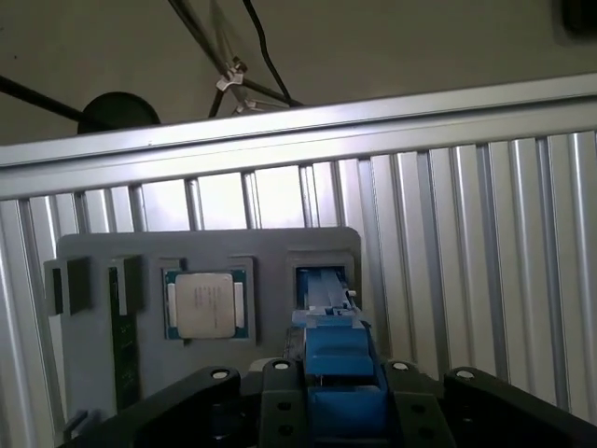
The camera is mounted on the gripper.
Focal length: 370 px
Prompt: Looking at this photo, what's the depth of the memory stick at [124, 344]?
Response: I'd say 9.4 inches.

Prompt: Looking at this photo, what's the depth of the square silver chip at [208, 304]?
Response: I'd say 9.4 inches.

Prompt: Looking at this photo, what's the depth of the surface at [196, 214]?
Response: I'd say 10.2 inches.

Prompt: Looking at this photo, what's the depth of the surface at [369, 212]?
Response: I'd say 10.1 inches.

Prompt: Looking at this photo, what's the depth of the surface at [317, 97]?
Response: I'd say 41.8 inches.

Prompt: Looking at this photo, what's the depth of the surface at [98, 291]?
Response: I'd say 9.5 inches.

